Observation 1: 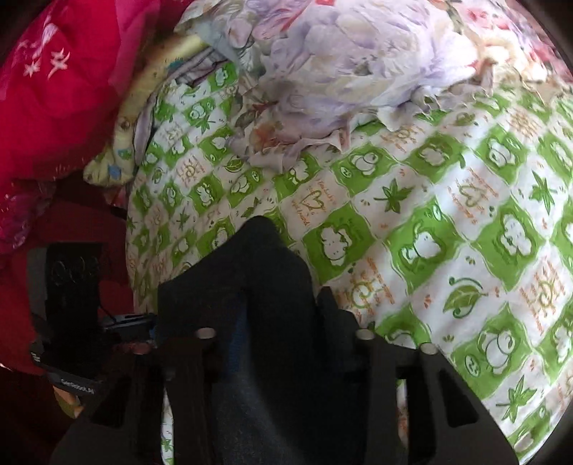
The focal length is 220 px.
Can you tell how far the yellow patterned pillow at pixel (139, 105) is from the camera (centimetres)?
~21.0 cm

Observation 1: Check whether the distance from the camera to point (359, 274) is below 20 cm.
yes

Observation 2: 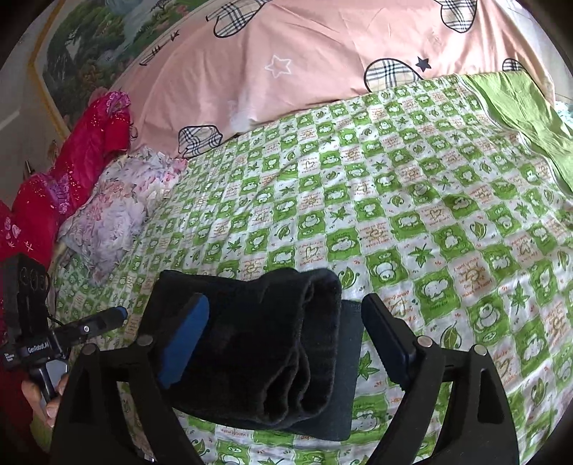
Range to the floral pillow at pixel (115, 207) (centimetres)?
~48.7 cm

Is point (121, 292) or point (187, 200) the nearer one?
point (121, 292)

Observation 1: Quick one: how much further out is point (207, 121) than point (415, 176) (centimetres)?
~11.2 cm

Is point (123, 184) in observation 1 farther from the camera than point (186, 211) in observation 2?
no

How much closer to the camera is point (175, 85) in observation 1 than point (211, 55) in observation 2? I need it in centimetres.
17.2 cm

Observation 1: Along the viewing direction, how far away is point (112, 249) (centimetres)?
~30.6 cm

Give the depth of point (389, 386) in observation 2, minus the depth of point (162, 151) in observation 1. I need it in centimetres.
-11.4 cm

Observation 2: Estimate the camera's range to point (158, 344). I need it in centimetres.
~6.7 cm

